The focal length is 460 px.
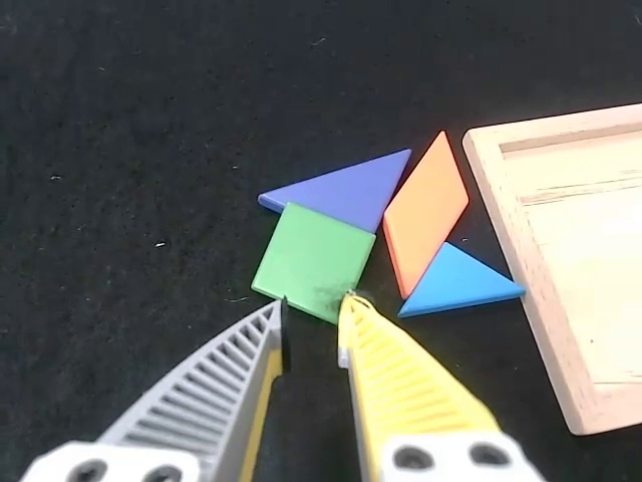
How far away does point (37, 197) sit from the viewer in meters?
0.181

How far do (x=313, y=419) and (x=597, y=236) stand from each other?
0.127 m

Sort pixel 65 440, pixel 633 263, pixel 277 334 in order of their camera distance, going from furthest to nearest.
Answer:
1. pixel 633 263
2. pixel 65 440
3. pixel 277 334

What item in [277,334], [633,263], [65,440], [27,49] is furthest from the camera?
[27,49]

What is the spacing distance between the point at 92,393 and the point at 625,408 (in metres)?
0.176

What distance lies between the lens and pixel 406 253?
0.165 meters

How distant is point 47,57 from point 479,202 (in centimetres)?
20.1

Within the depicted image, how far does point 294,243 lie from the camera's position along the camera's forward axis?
0.161m

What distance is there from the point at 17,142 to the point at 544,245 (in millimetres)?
216

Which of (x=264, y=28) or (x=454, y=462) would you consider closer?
(x=454, y=462)

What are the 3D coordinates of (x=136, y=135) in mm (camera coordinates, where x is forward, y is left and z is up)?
(193, 73, 42)

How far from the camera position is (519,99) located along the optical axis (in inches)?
7.97

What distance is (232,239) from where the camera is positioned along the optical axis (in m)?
0.175

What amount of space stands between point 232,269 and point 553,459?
12.5cm

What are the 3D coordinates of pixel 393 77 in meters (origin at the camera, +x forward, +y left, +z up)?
(0.207, -0.038, 0.071)

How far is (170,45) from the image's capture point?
0.213 metres

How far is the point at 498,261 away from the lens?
174 millimetres

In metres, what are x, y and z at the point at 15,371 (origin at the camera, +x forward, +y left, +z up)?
(0.156, 0.100, -0.046)

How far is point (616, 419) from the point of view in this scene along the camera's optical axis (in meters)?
0.148

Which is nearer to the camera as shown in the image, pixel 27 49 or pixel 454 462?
pixel 454 462

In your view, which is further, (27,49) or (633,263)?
(27,49)

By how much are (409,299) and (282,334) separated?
59mm

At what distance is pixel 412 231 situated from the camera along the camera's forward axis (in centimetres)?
16.8
